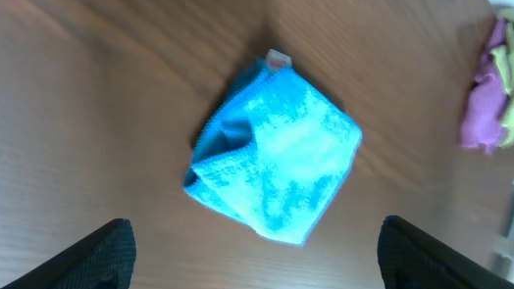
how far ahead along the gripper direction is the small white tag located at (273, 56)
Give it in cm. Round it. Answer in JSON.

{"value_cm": 19}

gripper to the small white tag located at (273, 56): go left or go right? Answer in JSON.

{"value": "right"}

